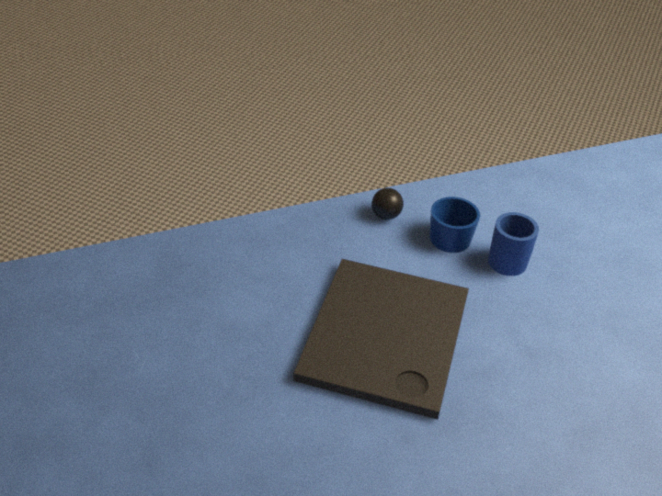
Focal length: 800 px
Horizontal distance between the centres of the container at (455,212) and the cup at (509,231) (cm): 7
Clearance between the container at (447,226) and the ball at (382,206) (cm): 4
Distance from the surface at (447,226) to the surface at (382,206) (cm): 9
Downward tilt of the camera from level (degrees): 43
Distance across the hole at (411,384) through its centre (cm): 3
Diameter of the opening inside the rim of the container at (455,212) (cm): 5
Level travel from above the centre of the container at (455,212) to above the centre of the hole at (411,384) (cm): 24
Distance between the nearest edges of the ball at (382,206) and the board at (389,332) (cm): 8
